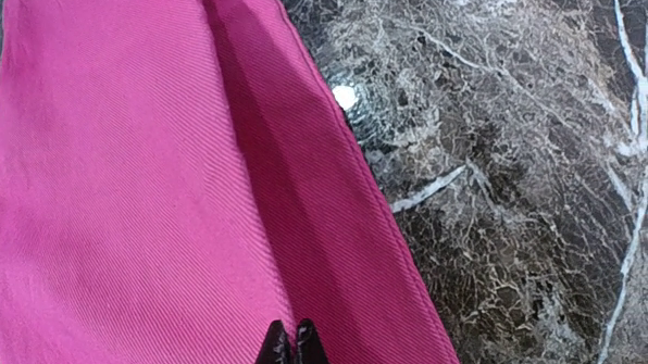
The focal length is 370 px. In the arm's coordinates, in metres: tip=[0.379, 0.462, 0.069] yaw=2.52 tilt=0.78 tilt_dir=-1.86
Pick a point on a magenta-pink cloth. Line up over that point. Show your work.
Magenta-pink cloth: at (185, 199)
Spot straight below the gripper: (321, 314)
Gap right in the picture: about -0.055 m
Gap up in the picture: about 0.044 m
Picture right, in the arm's axes = (cos(yaw), sin(yaw)) = (cos(2.52), sin(2.52)) = (-0.813, 0.582)
Picture up, in the arm's axes = (-sin(yaw), cos(yaw)) = (-0.582, -0.813)
Move = gap right * picture right + gap up * picture up = -0.055 * (-0.813, 0.582) + 0.044 * (-0.582, -0.813) = (0.019, -0.068) m
Target = tip + move = (0.379, 0.462) + (0.019, -0.068) = (0.398, 0.394) m
Distance to move = sqrt(0.019^2 + (-0.068)^2) = 0.071 m
Lined up before moving (within 0.02 m)? 0.071 >= 0.02, so no
